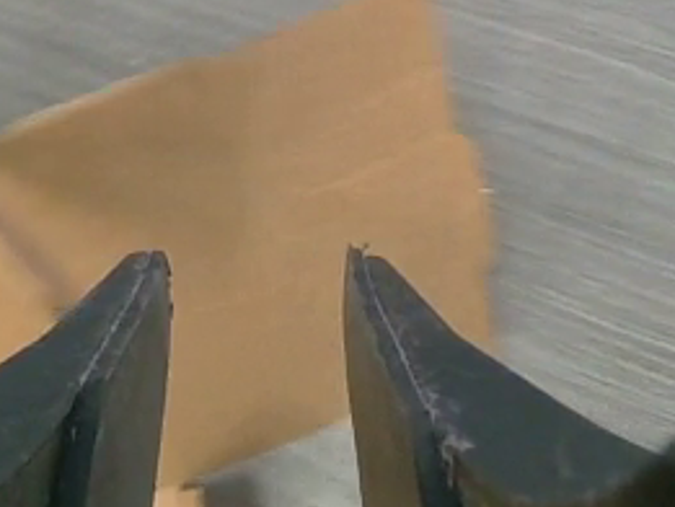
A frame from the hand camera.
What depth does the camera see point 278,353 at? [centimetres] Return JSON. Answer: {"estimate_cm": 37.8}
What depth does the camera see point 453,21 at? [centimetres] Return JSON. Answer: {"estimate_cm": 40.9}
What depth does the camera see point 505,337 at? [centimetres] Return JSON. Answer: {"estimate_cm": 38.1}
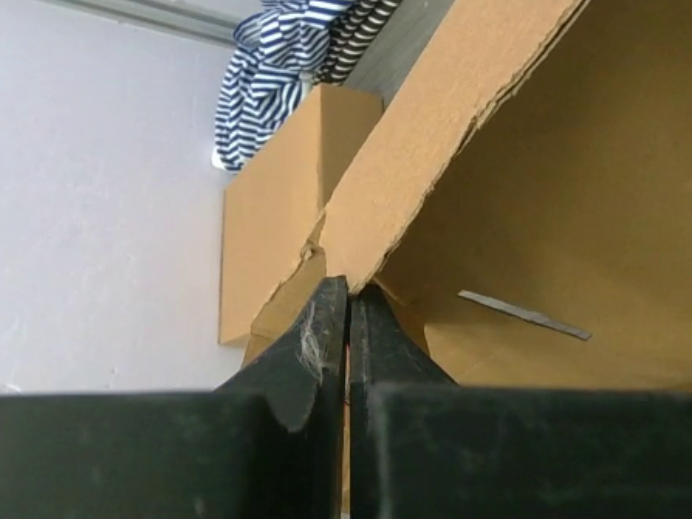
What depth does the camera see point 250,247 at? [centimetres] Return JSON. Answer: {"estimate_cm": 60.0}
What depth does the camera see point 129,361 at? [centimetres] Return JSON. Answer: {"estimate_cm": 61.8}
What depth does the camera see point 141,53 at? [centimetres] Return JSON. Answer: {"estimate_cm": 70.4}
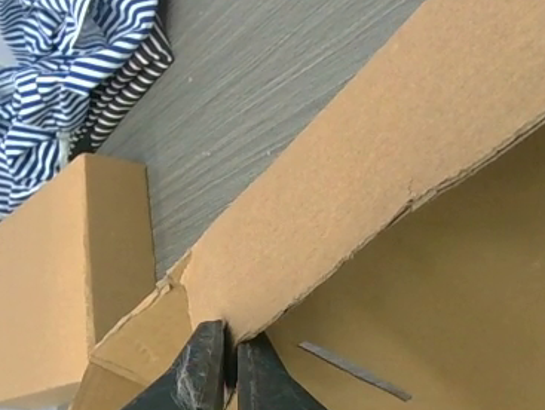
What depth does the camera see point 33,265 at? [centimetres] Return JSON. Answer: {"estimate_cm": 50.7}
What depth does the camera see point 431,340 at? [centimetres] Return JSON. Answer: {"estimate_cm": 21.0}
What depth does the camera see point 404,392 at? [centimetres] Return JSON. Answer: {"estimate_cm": 21.3}
